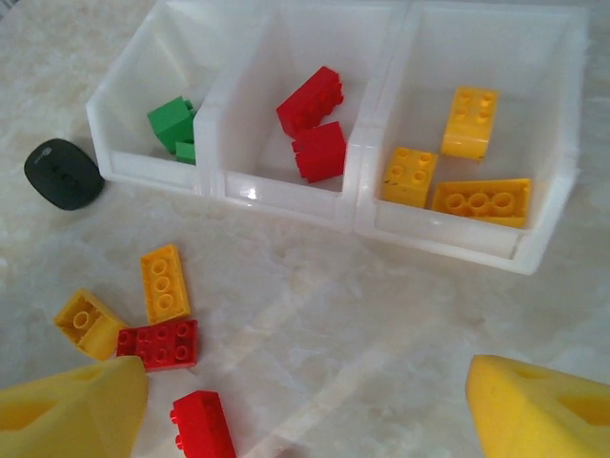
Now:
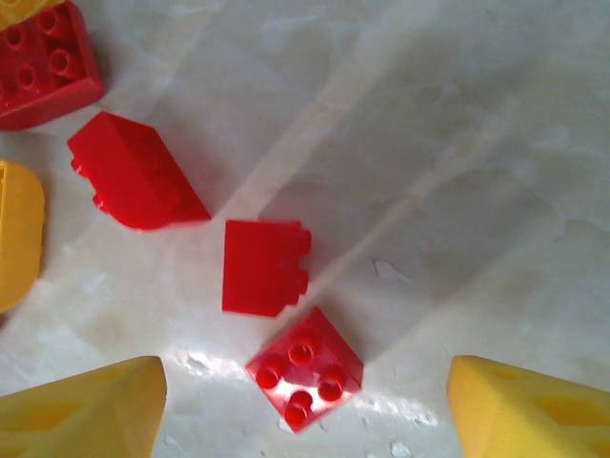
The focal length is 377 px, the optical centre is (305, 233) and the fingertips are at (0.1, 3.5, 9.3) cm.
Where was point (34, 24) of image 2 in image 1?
[175, 329]
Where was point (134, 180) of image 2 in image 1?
[204, 435]
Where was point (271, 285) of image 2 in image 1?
out of view
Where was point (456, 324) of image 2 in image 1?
out of view
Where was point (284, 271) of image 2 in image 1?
out of view
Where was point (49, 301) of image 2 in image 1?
out of view
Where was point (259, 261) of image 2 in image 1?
out of view
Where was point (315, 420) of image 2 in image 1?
out of view
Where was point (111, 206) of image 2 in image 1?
[185, 446]
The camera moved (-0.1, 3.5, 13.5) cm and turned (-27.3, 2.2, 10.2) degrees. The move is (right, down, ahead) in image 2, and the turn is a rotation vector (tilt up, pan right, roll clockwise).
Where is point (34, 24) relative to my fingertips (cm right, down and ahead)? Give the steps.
Match in image 1: (175, 329)
Lens distortion: small
Corrected for the turn = (175, 329) rotated by (27.3, -2.2, -10.2) degrees = (164, 170)
Disparity in y = 170 - 24 = 146 px
Pixels from centre = 170 - 233 = -63 px
Depth = (focal length * move down - pixels from centre * move ahead) / disparity = (377 * 3.5 - (-63) * 13.5) / 146 = (1319.5 - (-850.5)) / 146 = 2170 / 146 = 14.9 cm
Right of the camera ~ -10.8 cm
Down from the camera ~ -8.4 cm
Offset = (right, down, depth) - fingertips = (-10.8, -8.4, 14.9) - (0.1, 3.5, 9.3) = (-10.9, -11.9, 5.6) cm
If I closed now, would that point be between the fingertips? no
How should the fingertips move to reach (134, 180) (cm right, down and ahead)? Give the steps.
Match in image 1: (204, 435)
Lens distortion: small
Corrected for the turn = (204, 435) rotated by (27.3, -2.2, -10.2) degrees = (220, 254)
Disparity in x = 220 - 134 = 86 px
Pixels from centre = 220 - 305 = -85 px
Depth = (focal length * move right - pixels from centre * move ahead) / disparity = (377 * (-0.1) - (-85) * 13.5) / 86 = (-37.7 - (-1147.5)) / 86 = 1109.8 / 86 = 12.9 cm
Right of the camera = (x - centre x) * depth / focal length = (134 - 305) * 12.9 / 377 = -5.9 cm
Down from the camera = (y - centre y) * depth / focal length = (180 - 233) * 12.9 / 377 = -1.8 cm
Offset = (right, down, depth) - fingertips = (-5.9, -1.8, 12.9) - (0.1, 3.5, 9.3) = (-6.0, -5.3, 3.6) cm
If I closed now, would that point be between the fingertips? no
